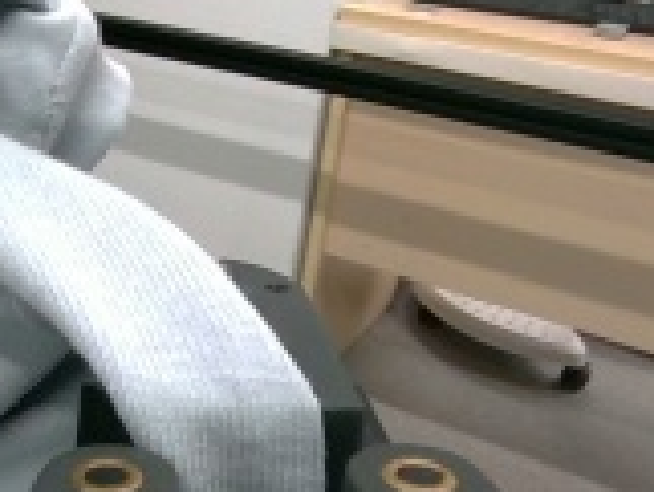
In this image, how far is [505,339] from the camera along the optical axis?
6.270 feet

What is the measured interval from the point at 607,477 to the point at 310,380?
5.448ft

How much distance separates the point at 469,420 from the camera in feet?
5.671

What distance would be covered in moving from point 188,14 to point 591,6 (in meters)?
0.647

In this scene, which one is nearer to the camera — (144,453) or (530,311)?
(144,453)

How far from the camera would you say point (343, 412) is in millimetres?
84

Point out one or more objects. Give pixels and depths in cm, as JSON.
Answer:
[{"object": "sweatshirt", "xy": [172, 343], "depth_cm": 8.4}]

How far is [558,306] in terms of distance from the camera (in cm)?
143.7

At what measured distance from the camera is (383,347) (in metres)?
1.933

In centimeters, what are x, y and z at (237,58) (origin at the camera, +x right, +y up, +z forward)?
(-11.8, 24.1, 115.3)

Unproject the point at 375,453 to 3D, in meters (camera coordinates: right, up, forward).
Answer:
(0.004, -0.018, 0.077)

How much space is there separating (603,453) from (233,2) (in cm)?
103.0

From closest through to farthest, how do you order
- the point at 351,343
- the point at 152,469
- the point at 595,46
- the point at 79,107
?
the point at 152,469 < the point at 79,107 < the point at 595,46 < the point at 351,343

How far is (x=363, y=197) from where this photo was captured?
1500 millimetres

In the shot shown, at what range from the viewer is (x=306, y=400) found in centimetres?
8.3

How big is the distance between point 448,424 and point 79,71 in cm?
159.8

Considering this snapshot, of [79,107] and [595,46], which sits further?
[595,46]

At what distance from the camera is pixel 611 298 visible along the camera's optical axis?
140.3 centimetres
